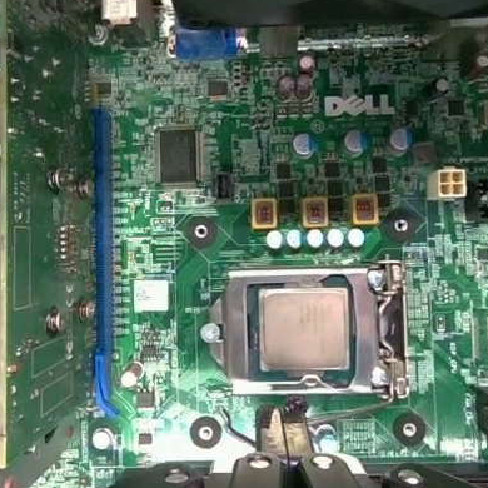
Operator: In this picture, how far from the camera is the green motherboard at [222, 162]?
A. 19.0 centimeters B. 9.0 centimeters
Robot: A. 19.0 centimeters
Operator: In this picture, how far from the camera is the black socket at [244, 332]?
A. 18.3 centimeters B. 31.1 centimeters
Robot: A. 18.3 centimeters
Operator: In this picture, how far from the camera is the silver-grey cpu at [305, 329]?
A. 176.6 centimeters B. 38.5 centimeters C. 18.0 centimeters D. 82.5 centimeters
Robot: C. 18.0 centimeters
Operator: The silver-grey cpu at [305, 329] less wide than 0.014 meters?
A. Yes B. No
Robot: B. No
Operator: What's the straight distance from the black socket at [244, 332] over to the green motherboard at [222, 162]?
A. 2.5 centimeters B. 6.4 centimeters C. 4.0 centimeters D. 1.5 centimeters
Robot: B. 6.4 centimeters
